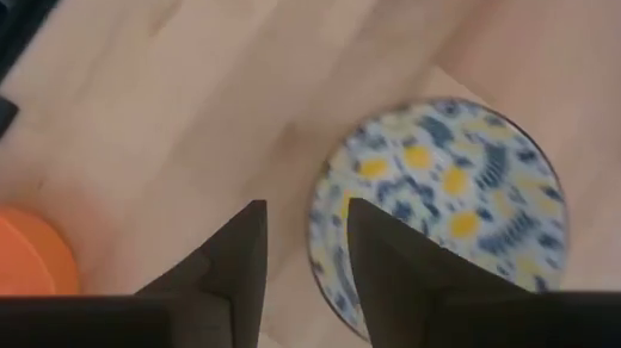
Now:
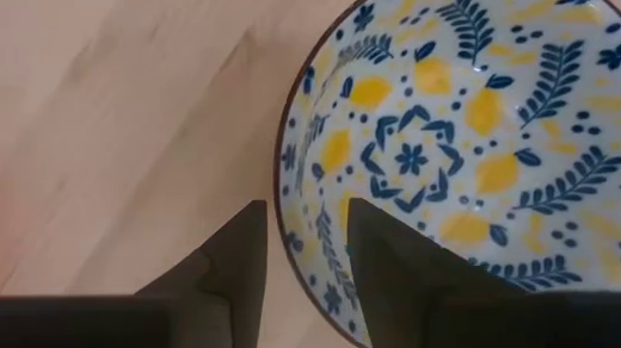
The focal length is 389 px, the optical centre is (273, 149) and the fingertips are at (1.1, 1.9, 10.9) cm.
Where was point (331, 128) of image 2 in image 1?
[345, 192]
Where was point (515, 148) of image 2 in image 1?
[476, 208]
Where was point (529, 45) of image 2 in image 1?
[477, 144]
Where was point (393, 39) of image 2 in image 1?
[386, 138]
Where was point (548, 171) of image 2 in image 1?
[497, 225]
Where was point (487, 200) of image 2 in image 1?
[457, 243]
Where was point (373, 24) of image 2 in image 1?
[373, 128]
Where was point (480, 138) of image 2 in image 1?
[452, 200]
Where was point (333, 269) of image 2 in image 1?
[342, 283]
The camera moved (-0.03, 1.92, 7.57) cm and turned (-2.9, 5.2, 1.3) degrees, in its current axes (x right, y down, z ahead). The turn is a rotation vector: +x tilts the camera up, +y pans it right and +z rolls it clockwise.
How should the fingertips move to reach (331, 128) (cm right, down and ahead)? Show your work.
In image 1: (345, 192)
Lens distortion: small
With the camera's turn undone = (345, 192) rotated by (2.9, -5.2, -1.3) degrees = (309, 171)
Parallax in y = 171 - 128 = 43 px
Pixels from centre = 171 - 149 = 22 px
Depth = (focal length * move down - pixels from centre * move ahead) / parallax = (389 * 1.92 - 22 * 7.57) / 43 = (746.88 - 166.54) / 43 = 580.34 / 43 = 13.5 cm
Right of the camera = (x - centre x) * depth / focal length = (331 - 273) * 13.5 / 389 = 2.0 cm
Down from the camera = (y - centre y) * depth / focal length = (128 - 149) * 13.5 / 389 = -0.7 cm
Offset = (right, down, depth) - fingertips = (2.0, -0.7, 13.5) - (1.1, 1.9, 10.9) = (0.9, -2.6, 2.6) cm
Between the fingers? no
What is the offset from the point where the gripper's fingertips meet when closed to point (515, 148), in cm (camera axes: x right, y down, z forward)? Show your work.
In image 1: (476, 208)
Lens distortion: small
With the camera's turn undone = (476, 208) rotated by (2.9, -5.2, -1.3) degrees = (433, 182)
Parallax in x = 433 - 515 = -82 px
Pixels from centre = 433 - 273 = 160 px
Depth = (focal length * move right - pixels from centre * move ahead) / parallax = (389 * (-0.03) - 160 * 7.57) / (-82) = (-11.67 - 1211.2) / (-82) = -1222.87 / (-82) = 14.9 cm
Right of the camera = (x - centre x) * depth / focal length = (515 - 273) * 14.9 / 389 = 9.3 cm
Down from the camera = (y - centre y) * depth / focal length = (148 - 149) * 14.9 / 389 = 0.0 cm
Offset = (right, down, depth) - fingertips = (9.3, 0.0, 14.9) - (1.1, 1.9, 10.9) = (8.2, -1.9, 4.0) cm
Between the fingers? no
